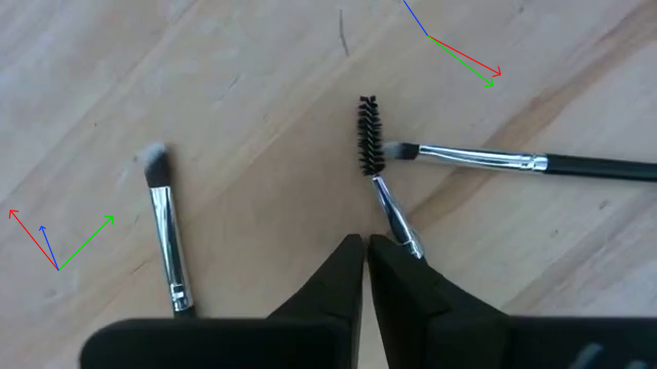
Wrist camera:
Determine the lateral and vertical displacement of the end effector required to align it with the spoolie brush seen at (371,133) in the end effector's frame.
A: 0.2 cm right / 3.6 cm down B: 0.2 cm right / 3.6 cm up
B: 0.2 cm right / 3.6 cm up
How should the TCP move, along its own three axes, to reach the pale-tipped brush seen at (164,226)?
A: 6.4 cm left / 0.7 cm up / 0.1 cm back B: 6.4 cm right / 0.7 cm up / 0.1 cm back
A: 6.4 cm left / 0.7 cm up / 0.1 cm back
